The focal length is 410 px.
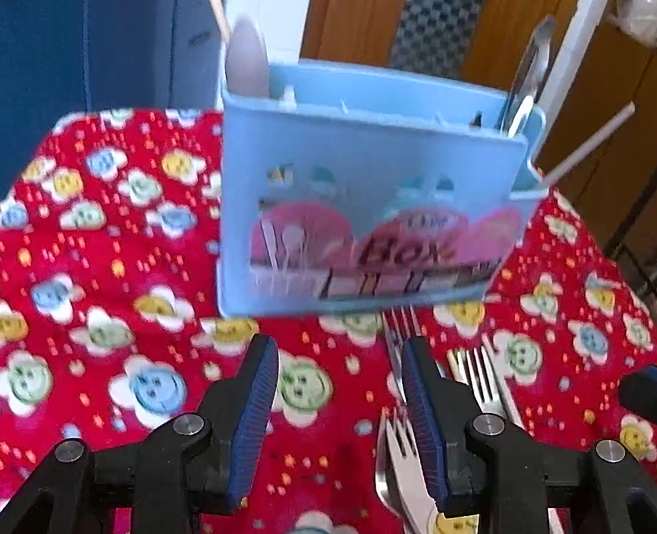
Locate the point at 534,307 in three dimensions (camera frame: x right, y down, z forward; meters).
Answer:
(0.149, 0.032, 0.273)

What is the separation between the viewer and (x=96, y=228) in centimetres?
26.7

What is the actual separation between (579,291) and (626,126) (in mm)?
825

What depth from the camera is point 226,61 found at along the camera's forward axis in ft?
0.468

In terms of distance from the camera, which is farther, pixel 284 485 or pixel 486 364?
pixel 486 364

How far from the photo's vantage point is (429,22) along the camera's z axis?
1.137 meters

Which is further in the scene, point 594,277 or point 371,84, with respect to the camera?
point 594,277

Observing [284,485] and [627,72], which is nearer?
[284,485]

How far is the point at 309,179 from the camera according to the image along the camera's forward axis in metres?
0.176

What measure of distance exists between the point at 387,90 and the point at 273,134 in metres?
0.090

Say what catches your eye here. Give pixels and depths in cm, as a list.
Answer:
- wooden spoon (245, 57): 13.6 cm
- fork (405, 477): 17.3 cm
- red flowered tablecloth (99, 317): 22.2 cm
- light blue utensil box (372, 197): 18.5 cm

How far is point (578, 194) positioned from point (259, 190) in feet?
3.700

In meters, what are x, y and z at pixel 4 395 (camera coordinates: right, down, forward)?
(-0.171, 0.071, 0.159)

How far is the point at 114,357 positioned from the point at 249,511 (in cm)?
10.4

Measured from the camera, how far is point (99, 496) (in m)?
0.064

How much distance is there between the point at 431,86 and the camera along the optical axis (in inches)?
8.47

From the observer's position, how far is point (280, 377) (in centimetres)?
20.4

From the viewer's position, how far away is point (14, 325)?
0.198 meters
